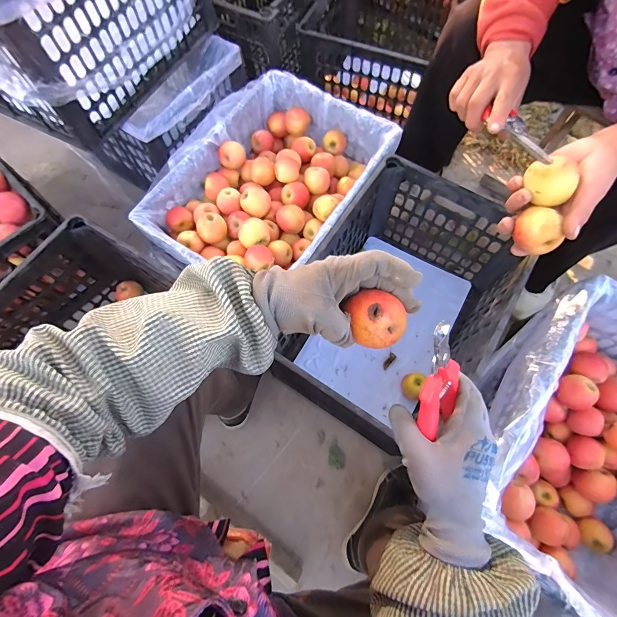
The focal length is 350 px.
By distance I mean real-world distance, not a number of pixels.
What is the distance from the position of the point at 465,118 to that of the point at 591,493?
708 mm

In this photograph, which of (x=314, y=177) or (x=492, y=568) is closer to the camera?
(x=492, y=568)

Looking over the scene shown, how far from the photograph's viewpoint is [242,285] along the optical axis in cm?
28.4

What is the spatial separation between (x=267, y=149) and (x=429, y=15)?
69.8cm

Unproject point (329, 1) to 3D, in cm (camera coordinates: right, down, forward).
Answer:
(5.8, -85.5, 96.7)

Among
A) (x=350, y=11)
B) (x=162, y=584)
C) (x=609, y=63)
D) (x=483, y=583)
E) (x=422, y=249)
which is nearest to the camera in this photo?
(x=162, y=584)

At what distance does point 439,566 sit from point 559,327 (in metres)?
0.49

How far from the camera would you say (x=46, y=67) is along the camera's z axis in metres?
0.58

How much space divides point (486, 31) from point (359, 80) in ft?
1.63

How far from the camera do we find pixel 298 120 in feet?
2.68

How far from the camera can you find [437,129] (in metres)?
0.76

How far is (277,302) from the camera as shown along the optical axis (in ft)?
0.96

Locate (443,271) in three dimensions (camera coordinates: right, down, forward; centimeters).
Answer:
(35.9, -10.0, 92.0)

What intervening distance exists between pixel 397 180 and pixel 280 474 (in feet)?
2.23

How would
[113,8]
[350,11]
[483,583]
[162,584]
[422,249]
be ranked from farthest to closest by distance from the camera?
[350,11], [422,249], [113,8], [483,583], [162,584]

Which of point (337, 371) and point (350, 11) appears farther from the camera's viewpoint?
point (350, 11)

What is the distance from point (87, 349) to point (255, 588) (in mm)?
214

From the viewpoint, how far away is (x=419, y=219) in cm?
81.3

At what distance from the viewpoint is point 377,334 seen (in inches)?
11.94

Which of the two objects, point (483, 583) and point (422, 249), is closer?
point (483, 583)

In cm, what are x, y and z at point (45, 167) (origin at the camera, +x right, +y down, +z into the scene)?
(-81.0, -43.4, 106.6)

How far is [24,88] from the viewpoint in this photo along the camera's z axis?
58.4 cm

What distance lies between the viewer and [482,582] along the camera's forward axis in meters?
0.26
